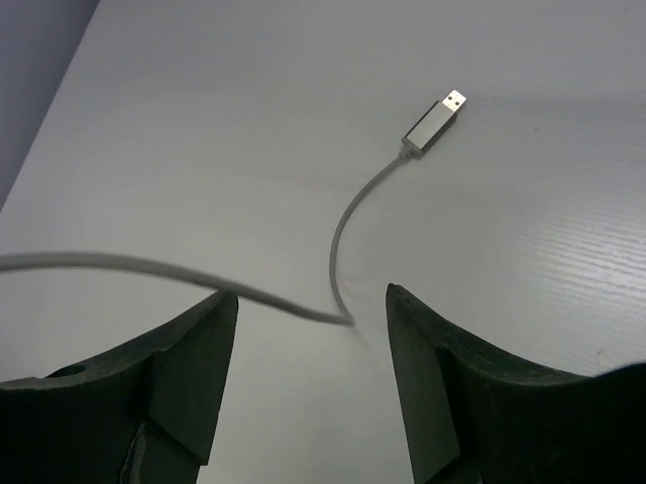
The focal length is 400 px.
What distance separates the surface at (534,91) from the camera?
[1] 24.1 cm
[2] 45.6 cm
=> 1
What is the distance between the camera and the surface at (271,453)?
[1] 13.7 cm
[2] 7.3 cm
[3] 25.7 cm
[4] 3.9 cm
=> 3
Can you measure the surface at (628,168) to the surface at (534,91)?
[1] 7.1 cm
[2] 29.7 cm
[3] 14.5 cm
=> 1
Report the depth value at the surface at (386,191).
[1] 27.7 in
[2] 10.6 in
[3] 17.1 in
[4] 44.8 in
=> 2
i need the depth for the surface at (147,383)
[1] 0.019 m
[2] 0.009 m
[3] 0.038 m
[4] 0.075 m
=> 4
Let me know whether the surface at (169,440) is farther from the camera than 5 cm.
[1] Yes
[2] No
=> 1
